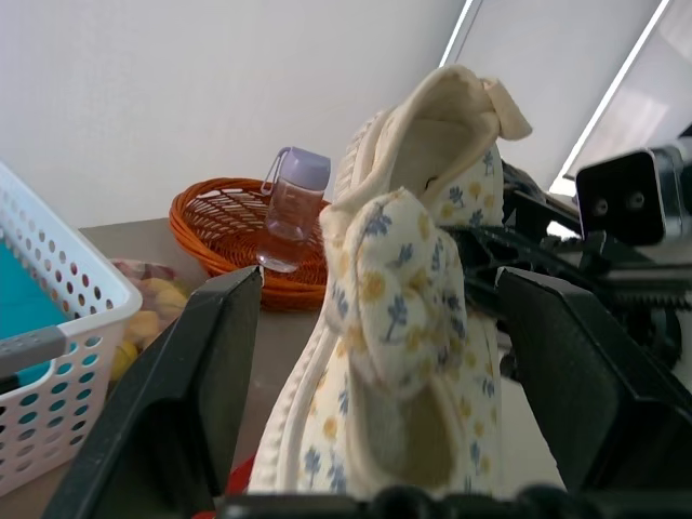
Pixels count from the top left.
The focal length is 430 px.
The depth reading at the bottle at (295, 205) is 20.7 inches.
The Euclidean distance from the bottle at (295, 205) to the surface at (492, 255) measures 16.3 inches.
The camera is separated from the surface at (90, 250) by 10.5 inches.
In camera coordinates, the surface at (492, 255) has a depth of 5.2 inches.
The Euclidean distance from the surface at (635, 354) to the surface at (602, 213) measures 5.9 inches.
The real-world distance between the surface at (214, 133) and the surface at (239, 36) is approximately 6.8 inches.
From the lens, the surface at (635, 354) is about 2.6 inches away.
